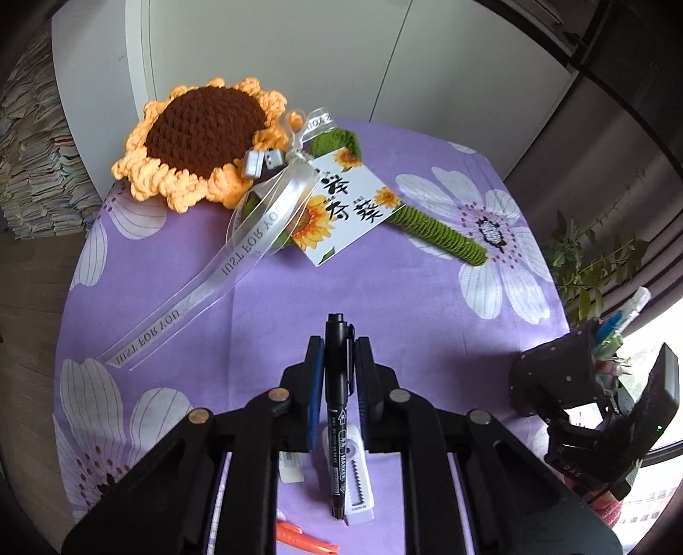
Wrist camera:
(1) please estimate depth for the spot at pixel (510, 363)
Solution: The depth is 0.214 m.
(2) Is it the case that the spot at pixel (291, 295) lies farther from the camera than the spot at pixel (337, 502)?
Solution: yep
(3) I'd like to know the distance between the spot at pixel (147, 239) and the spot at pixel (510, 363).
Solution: Around 0.373 m, point to point.
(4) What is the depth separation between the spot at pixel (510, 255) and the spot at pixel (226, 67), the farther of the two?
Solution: Estimated 0.080 m.
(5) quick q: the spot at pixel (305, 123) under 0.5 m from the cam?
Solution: yep
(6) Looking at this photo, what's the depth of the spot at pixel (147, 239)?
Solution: I'd say 0.195 m.
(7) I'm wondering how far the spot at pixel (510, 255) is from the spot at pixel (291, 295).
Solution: It's about 0.276 m.
